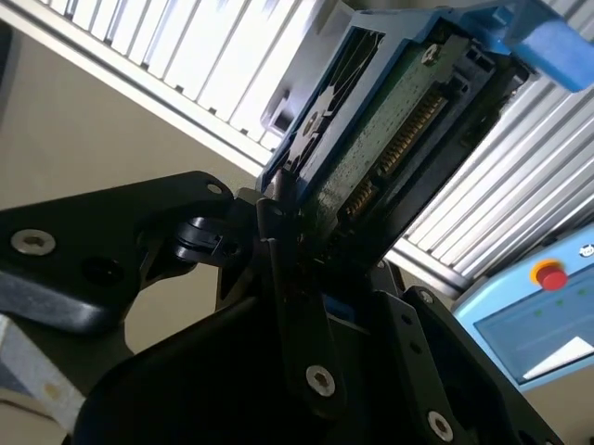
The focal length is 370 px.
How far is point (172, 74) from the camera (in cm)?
39.2
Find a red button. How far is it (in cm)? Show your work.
Location: (551, 277)
Edge pixels: (542, 287), (561, 268)
Size in pixels = sqrt((561 - 542)^2 + (287 - 268)^2) = 27 px
Real size: about 2.9 cm
Depth = focal length * real size / size in pixels = 370 * 2.9 / 27 = 39.7 cm
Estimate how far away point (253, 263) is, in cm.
10.3
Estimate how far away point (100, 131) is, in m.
1.289
